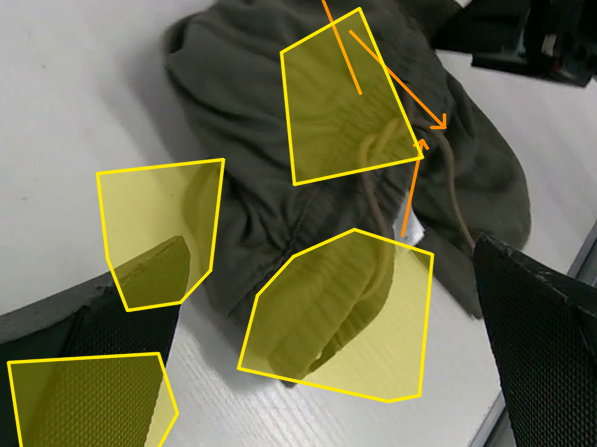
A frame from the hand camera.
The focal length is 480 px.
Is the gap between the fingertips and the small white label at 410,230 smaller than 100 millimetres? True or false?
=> False.
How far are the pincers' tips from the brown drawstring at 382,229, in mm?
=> roughly 95 millimetres
